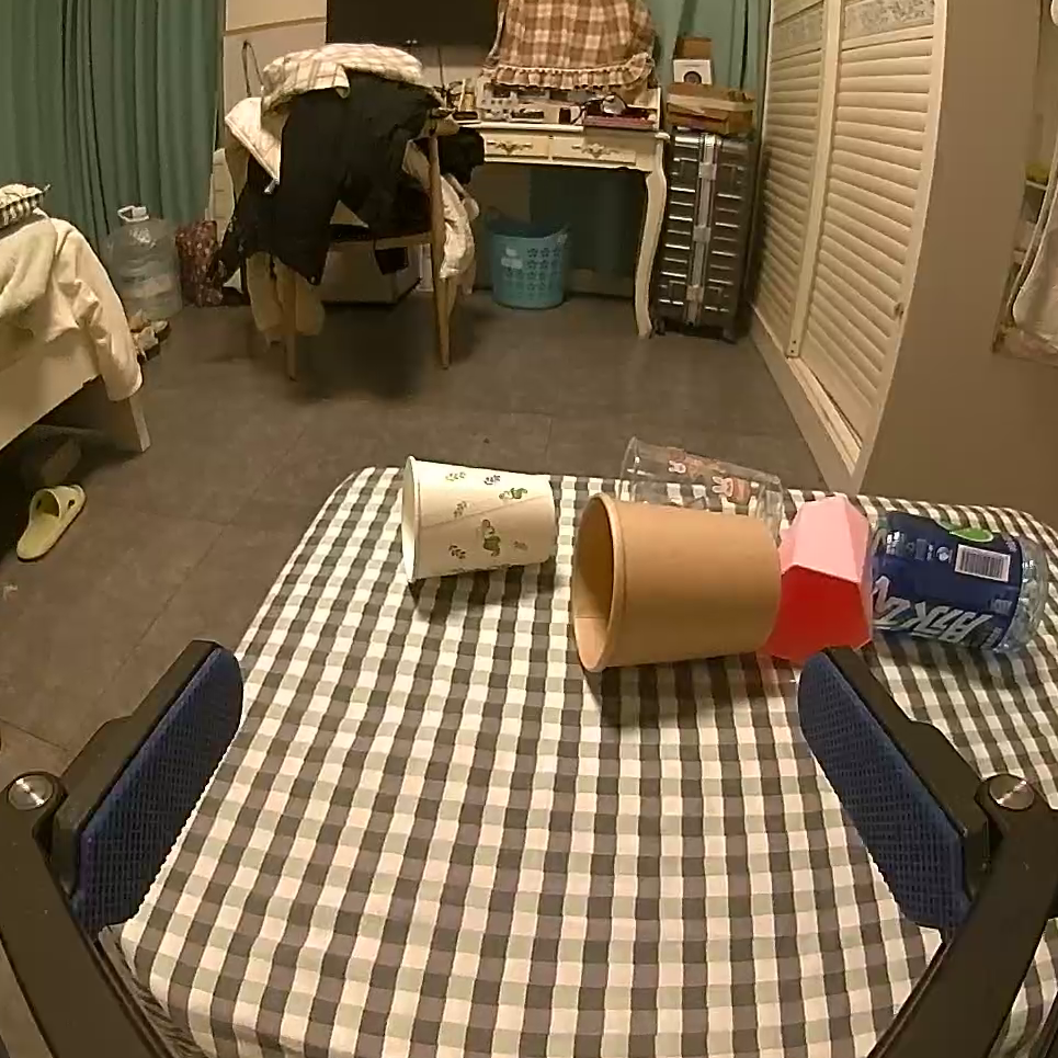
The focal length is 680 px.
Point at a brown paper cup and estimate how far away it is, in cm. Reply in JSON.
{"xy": [668, 584], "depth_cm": 29.6}
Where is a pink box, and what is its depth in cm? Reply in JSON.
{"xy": [827, 545], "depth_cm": 33.2}
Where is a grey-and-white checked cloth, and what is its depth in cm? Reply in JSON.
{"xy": [467, 882], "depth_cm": 22.9}
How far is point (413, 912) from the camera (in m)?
0.215
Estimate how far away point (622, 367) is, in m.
2.048
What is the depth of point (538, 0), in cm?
205.5
